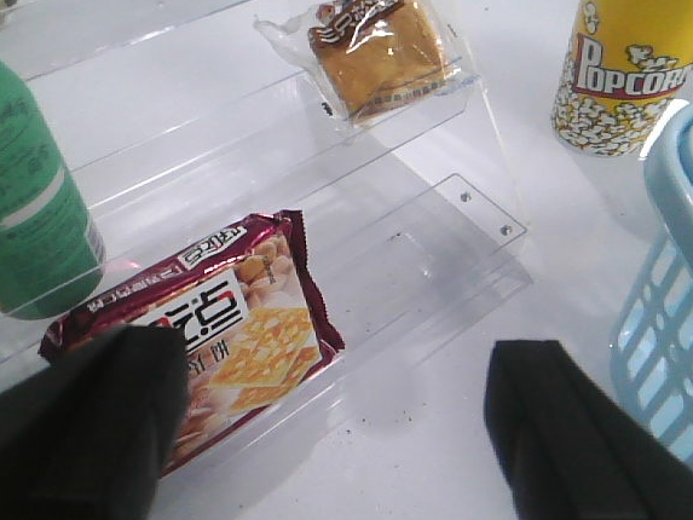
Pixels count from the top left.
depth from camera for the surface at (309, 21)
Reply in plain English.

It's roughly 37.6 cm from the lens.

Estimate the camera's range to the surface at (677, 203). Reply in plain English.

It's 26.5 cm away.

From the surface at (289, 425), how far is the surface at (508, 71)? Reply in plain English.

Best guess: 43.6 cm.

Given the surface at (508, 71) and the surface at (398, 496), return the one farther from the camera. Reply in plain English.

The surface at (508, 71).

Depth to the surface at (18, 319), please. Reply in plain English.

It's 30.6 cm away.

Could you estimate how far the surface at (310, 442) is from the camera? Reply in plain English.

Its depth is about 38.6 cm.

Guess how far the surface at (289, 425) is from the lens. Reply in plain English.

Depth: 39.2 cm.

